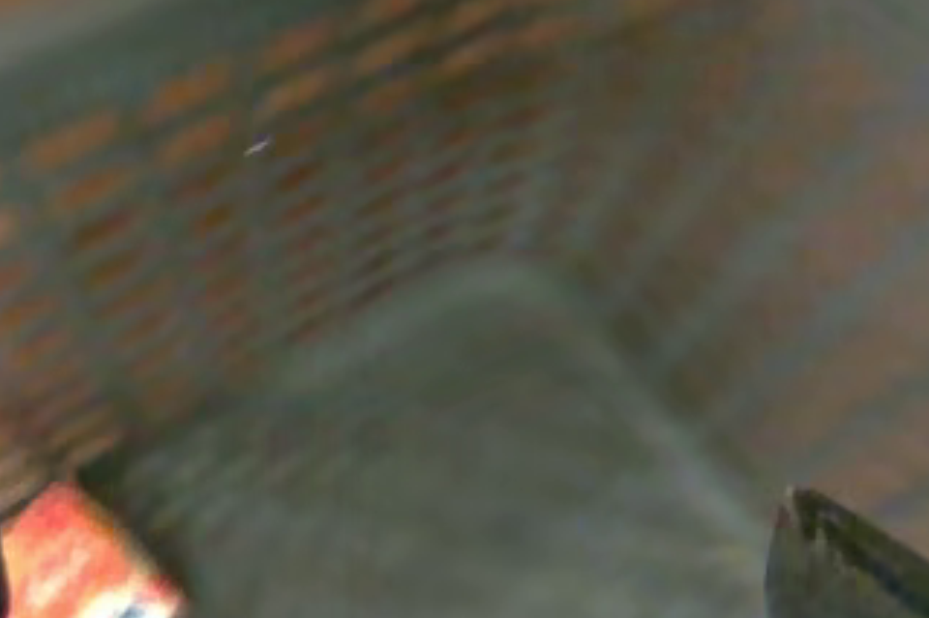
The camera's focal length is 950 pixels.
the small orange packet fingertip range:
32 centimetres
